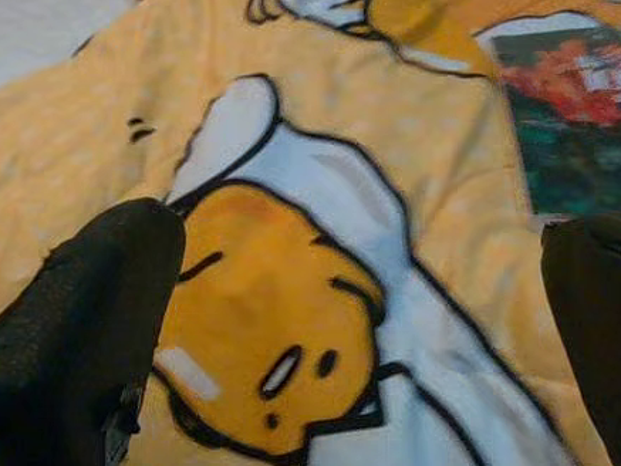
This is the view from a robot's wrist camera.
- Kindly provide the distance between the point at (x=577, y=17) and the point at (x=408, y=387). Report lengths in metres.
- 0.349 m.
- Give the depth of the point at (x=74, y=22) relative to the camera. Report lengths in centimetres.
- 62.1 cm.
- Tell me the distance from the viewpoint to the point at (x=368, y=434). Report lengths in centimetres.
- 24.4 cm.
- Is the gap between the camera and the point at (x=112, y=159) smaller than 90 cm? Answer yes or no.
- Yes.
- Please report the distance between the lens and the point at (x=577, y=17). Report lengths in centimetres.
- 44.5 cm.
